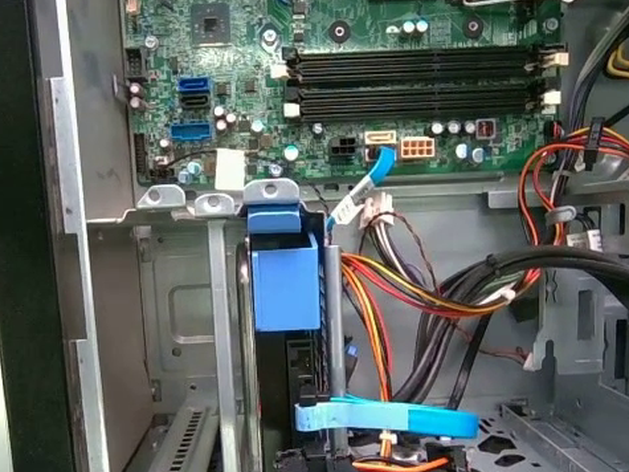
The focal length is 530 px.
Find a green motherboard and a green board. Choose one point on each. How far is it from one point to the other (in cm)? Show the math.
Green motherboard: at (302, 66), depth ≈ 29.9 cm
Green board: at (162, 20), depth ≈ 30.1 cm
Gap across the image ≈ 8.6 cm
Depth gap = 30.1 - 29.9 = 0.2 cm
Straight-line distance = √(gap across the image² + depth gap²) = √(8.6² + 0.2²) = 8.6 cm
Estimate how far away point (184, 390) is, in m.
0.340
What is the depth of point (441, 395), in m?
0.338
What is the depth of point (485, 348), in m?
0.342
